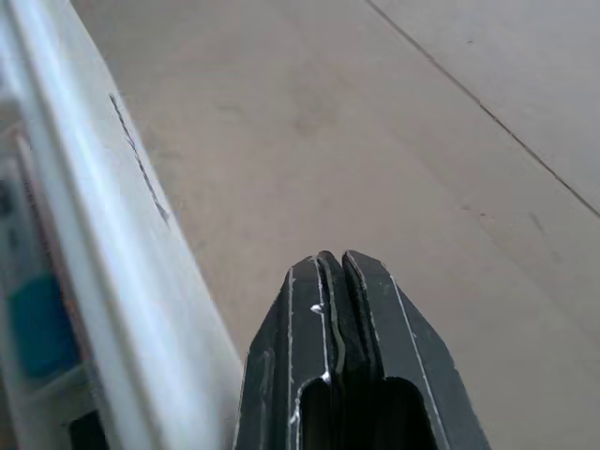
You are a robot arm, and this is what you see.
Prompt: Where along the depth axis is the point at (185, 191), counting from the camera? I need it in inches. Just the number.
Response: 6.4

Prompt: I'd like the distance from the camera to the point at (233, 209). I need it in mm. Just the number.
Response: 157

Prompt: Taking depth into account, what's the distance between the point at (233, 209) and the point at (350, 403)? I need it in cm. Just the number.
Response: 10.8

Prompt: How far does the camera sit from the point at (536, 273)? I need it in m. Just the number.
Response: 0.132

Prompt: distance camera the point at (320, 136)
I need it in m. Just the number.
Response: 0.165

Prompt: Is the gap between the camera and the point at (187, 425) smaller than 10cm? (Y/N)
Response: Y

